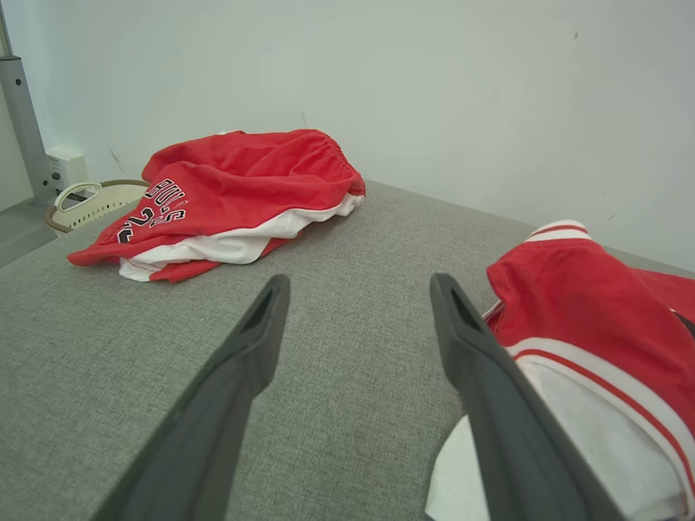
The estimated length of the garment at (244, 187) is 21.9 cm.
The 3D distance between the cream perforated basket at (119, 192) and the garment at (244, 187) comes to 61.4 cm.
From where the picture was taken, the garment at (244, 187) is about 28.4 cm away.
